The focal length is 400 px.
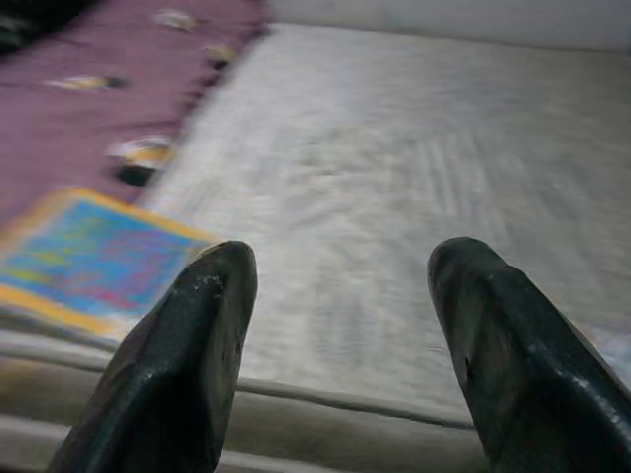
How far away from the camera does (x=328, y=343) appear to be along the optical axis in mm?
392

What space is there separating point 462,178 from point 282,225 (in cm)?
31.1

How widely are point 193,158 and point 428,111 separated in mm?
497

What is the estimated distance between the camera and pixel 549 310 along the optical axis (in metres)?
0.064

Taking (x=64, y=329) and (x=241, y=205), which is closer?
(x=64, y=329)

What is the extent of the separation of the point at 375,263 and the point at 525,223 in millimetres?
242

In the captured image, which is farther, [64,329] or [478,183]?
[478,183]

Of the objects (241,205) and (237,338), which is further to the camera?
(241,205)

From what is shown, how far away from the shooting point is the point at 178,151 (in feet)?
2.178

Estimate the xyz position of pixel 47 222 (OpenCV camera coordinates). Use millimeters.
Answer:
(-299, -17, 443)

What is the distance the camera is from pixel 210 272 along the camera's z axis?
0.246 feet

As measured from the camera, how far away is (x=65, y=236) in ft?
1.432

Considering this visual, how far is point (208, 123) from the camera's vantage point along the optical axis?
0.750 m

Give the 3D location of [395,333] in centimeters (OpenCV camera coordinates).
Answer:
(7.8, 9.7, 40.3)

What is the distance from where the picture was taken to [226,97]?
2.789ft

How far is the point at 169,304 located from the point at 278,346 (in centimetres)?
33.4

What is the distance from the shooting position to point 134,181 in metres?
0.560

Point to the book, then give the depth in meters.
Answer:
(89, 261), 0.423 meters
